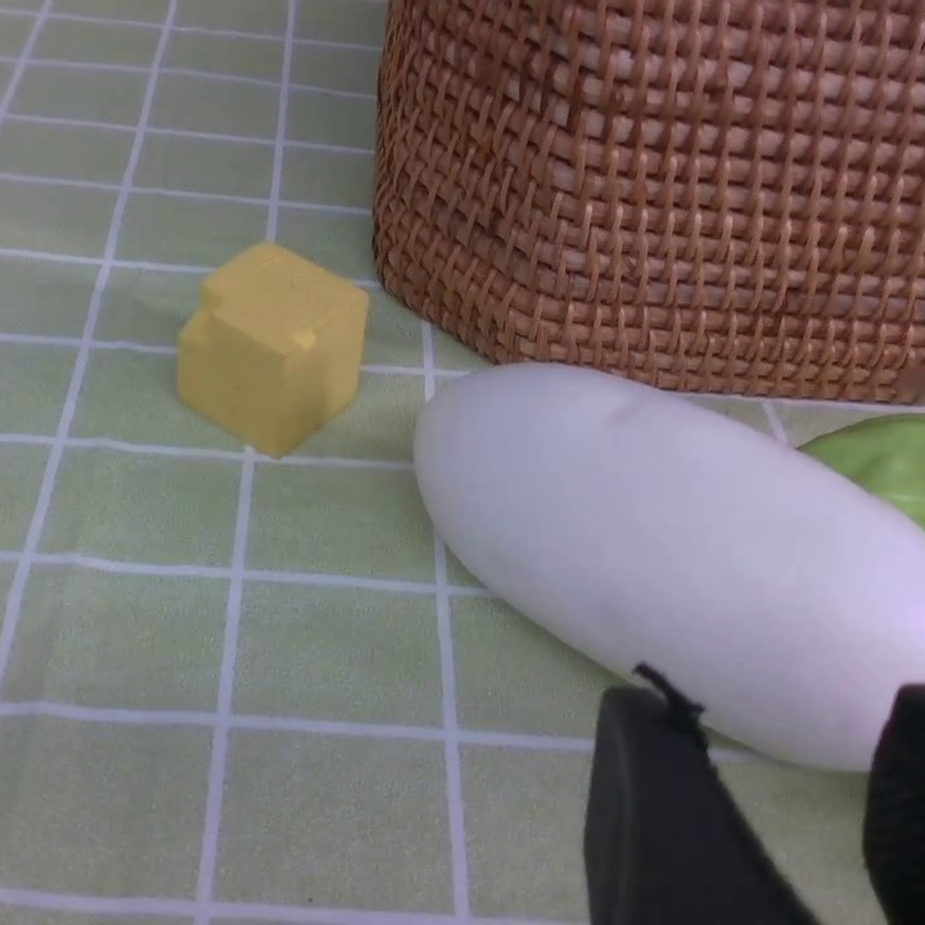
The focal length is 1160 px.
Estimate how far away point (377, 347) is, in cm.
32.4
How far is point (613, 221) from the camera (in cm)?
28.0
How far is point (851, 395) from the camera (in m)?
0.317
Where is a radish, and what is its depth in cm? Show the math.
Pixel: (662, 535)
Opposite edges: (640, 662), (768, 436)
Apparent size = √((768 − 640)² + (662 − 436)²) = 260 px
Actual size ≈ 5.1 cm
Distance = focal length × actual size / apparent size = 1160 × 5.1 / 260 = 22.8 cm
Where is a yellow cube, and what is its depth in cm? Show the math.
Pixel: (274, 332)
Opposite edges: (232, 433), (315, 265)
Apparent size = √((315 − 232)² + (433 − 265)²) = 187 px
Actual size ≈ 4.6 cm
Distance = focal length × actual size / apparent size = 1160 × 4.6 / 187 = 28.5 cm
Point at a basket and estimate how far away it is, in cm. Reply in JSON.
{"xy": [736, 197], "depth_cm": 27.6}
